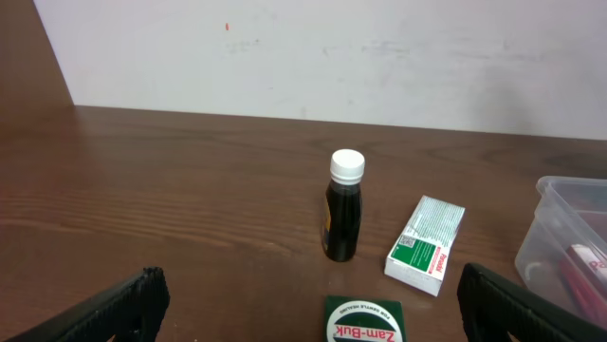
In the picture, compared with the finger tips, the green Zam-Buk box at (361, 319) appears lower.
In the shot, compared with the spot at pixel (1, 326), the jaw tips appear higher.
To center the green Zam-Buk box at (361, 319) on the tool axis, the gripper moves 1.7 inches to the right and 5.3 inches down.
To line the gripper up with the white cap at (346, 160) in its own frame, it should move 1.4 inches to the right and 1.4 inches down.
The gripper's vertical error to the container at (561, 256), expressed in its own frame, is 3.9 inches down.
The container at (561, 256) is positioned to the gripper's right.
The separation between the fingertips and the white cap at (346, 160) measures 7.1 inches.
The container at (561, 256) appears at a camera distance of 9.8 inches.
